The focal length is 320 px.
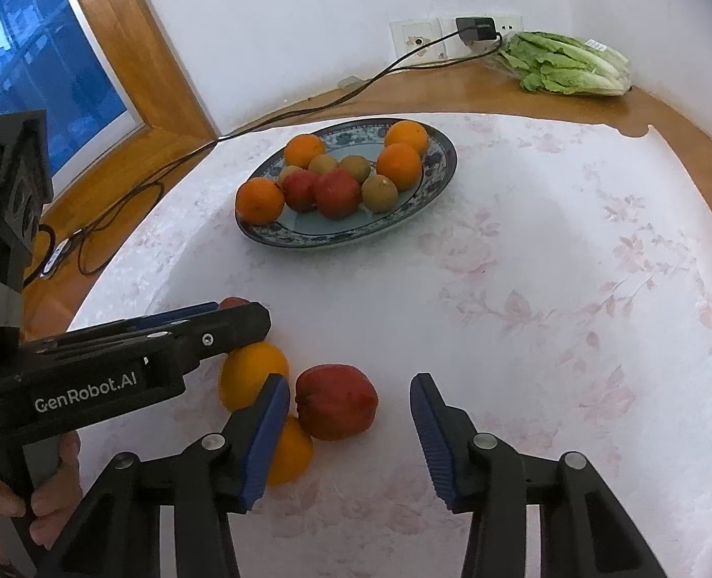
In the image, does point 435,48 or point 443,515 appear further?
point 435,48

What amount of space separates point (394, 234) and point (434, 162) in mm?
75

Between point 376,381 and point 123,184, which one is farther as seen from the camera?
point 123,184

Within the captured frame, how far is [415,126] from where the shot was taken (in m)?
0.216

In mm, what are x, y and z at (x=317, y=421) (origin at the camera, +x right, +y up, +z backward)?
(-15, -51, -114)

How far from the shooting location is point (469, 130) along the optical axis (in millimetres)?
265

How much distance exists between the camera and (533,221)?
17.8cm

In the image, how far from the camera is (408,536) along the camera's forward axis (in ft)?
0.322

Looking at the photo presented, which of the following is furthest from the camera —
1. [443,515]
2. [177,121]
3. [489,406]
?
[177,121]

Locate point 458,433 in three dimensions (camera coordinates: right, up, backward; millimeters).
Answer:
(28, -39, -77)

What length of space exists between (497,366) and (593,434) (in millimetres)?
58

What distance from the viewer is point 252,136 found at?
404mm

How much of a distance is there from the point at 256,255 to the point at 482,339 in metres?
0.164

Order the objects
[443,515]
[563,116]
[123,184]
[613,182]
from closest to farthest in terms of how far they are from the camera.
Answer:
[443,515]
[613,182]
[563,116]
[123,184]

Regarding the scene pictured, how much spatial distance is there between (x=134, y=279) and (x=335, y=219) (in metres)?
0.212

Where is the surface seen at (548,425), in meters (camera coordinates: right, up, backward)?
(0.083, -0.058, -0.109)

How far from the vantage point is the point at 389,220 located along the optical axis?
0.650ft

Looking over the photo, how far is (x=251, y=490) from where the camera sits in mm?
63

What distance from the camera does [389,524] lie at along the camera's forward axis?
0.103m

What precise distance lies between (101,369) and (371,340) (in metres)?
0.123

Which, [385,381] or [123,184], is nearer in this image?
[385,381]

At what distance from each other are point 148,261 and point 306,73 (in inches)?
15.14

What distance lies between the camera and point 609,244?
14.9 centimetres
